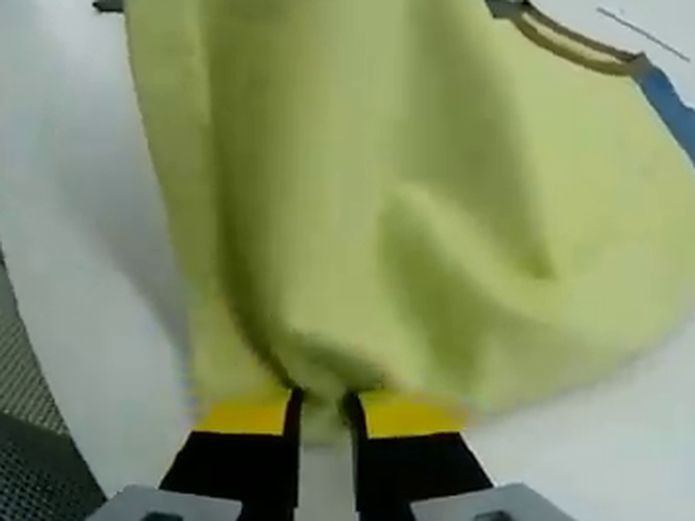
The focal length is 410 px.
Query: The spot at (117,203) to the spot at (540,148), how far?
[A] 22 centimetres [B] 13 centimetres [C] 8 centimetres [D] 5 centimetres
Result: A
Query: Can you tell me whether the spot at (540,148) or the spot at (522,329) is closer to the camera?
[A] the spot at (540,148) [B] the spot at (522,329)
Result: B
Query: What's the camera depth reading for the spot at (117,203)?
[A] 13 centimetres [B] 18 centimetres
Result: B
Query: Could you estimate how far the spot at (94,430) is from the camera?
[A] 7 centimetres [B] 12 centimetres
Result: B
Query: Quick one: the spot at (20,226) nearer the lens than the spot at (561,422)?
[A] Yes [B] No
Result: B
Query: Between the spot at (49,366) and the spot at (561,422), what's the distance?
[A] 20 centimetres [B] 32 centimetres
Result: A
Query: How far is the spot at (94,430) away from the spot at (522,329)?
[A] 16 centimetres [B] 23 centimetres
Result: A
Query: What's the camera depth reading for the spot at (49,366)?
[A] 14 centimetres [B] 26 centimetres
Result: A
